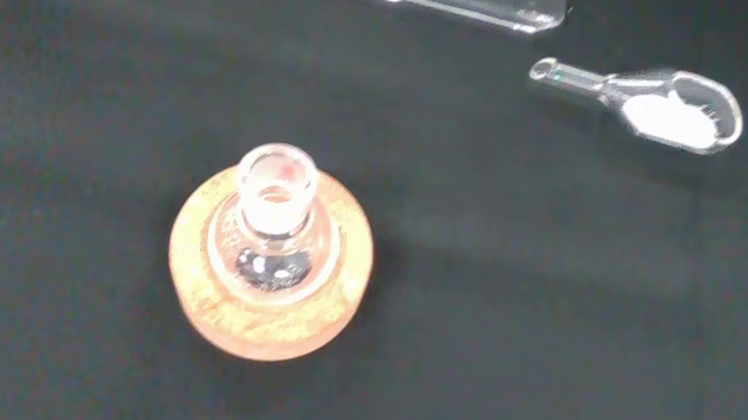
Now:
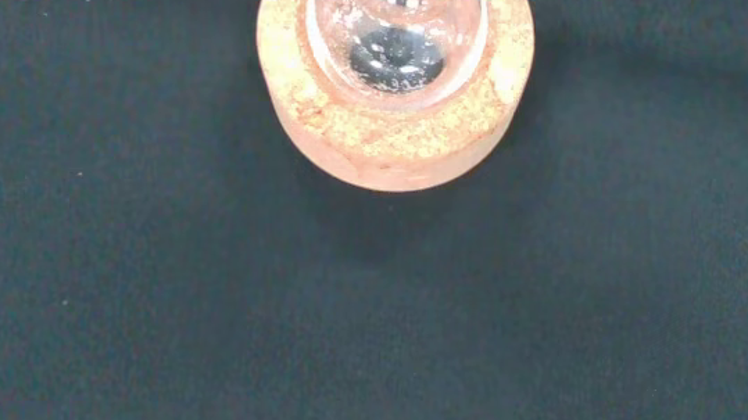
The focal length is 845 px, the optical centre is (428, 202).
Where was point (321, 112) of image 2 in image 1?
[215, 307]
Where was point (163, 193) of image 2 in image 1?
[88, 362]
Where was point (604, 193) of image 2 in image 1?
[423, 362]
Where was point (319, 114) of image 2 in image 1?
[214, 308]
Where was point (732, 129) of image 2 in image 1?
[515, 315]
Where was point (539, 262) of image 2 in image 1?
[373, 415]
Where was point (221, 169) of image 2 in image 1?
[134, 344]
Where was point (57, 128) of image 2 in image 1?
[7, 311]
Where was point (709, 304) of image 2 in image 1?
out of view
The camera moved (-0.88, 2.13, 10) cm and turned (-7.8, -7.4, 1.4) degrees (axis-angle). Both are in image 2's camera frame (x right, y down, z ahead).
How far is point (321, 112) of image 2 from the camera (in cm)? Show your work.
Match in image 1: (215, 307)
Lens distortion: small
Corrected for the turn = (215, 307) rotated by (7.8, 7.4, -1.4) degrees = (330, 194)
Disparity in y = 194 - 112 = 82 px
Pixels from centre = 194 - 202 = -8 px
Depth = (focal length · move down - pixels from centre · move ahead) / disparity = (845 · 2.13 - (-8) · 10) / 82 = (1799.85 - (-80)) / 82 = 1879.85 / 82 = 22.9 cm
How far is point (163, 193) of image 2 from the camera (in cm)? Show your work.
Match in image 1: (88, 362)
Lens distortion: small
Corrected for the turn = (88, 362) rotated by (7.8, 7.4, -1.4) degrees = (216, 247)
Disparity in y = 247 - 193 = 54 px
Pixels from centre = 247 - 202 = 45 px
Depth = (focal length · move down - pixels from centre · move ahead) / disparity = (845 · 2.13 - 45 · 10) / 54 = (1799.85 - 450) / 54 = 1349.85 / 54 = 25.0 cm
